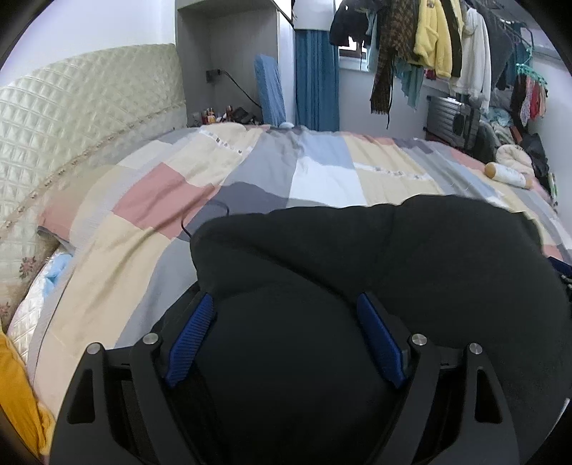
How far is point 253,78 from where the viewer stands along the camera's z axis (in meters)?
1.046

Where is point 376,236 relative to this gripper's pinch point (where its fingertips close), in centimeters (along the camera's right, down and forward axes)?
(6.1, -3.4, 0.5)

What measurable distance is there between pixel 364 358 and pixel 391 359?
0.018 metres

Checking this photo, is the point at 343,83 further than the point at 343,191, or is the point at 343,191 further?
the point at 343,83

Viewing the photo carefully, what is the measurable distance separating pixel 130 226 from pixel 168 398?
14.56 inches

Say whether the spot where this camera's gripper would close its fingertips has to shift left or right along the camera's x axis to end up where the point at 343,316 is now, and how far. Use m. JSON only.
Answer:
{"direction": "right", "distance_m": 0.032}

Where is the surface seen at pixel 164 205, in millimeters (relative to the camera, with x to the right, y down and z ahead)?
(-236, -59, 389)

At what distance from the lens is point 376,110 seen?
1.124 m

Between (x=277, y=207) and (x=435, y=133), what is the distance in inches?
81.14

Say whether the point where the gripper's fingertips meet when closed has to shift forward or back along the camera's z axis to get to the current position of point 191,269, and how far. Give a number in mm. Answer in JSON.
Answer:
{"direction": "forward", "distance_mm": 144}

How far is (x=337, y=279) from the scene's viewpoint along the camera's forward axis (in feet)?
0.414

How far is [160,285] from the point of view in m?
0.246

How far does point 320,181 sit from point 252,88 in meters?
1.007

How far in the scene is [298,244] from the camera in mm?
138

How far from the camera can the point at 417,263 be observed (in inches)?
4.58

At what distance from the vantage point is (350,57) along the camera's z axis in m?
1.423

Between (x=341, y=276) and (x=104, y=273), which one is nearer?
(x=341, y=276)

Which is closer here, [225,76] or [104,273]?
[104,273]

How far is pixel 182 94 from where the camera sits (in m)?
0.798

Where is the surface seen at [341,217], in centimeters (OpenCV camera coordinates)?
(4.0, -1.2, 14.6)

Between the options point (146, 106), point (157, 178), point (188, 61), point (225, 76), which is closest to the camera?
point (157, 178)

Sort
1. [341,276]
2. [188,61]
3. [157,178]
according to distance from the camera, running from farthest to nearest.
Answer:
1. [188,61]
2. [157,178]
3. [341,276]

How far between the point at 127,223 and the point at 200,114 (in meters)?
0.999

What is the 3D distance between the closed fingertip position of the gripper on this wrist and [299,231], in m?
0.041

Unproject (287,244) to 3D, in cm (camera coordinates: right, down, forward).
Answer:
(0.3, 0.6, 13.8)

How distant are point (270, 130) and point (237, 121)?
0.391 meters

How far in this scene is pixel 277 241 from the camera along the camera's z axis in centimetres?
14.0
